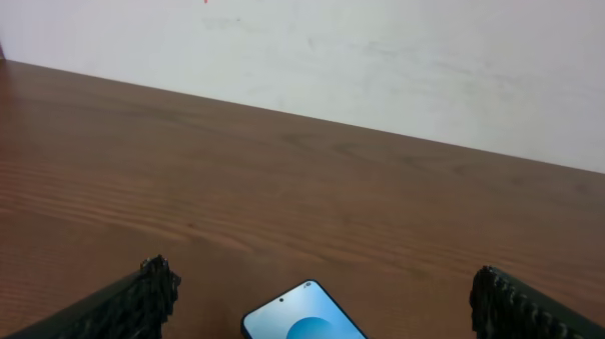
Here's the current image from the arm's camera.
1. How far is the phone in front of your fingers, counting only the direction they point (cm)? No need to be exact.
10
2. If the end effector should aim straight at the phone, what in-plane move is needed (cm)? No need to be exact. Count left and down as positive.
[2, 15]
